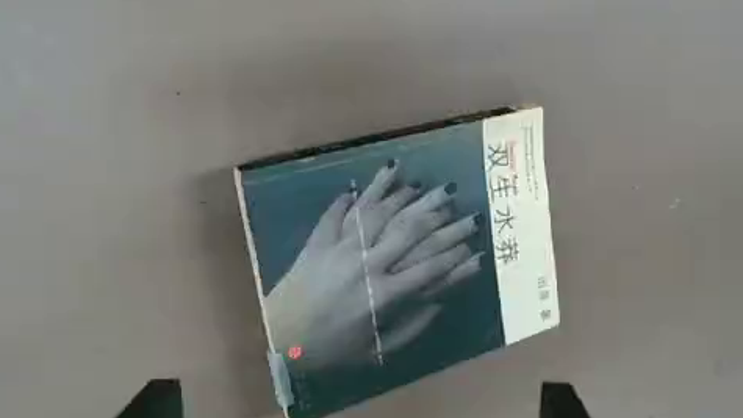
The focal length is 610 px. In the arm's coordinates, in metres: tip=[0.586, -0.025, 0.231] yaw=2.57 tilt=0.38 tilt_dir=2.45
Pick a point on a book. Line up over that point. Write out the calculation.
Book: at (402, 248)
Spot straight below the gripper: (258, 229)
Gap right in the image ≈ 0.091 m
Gap up in the image ≈ -0.023 m
Image right, in the arm's axes = (cos(yaw), sin(yaw)) = (cos(2.57), sin(2.57)) = (-0.841, 0.541)
Image up, in the arm's axes = (-sin(yaw), cos(yaw)) = (-0.541, -0.841)
Move = gap right × image right + gap up × image up = 0.091 × (-0.841, 0.541) + (-0.023) × (-0.541, -0.841) = (-0.064, 0.069) m
Target = tip + move = (0.586, -0.025) + (-0.064, 0.069) = (0.522, 0.044) m
Distance to move = √((-0.064)² + 0.069²) = 0.094 m
Lined up before the move (within 0.02 m)? 0.094 ≥ 0.02, so no
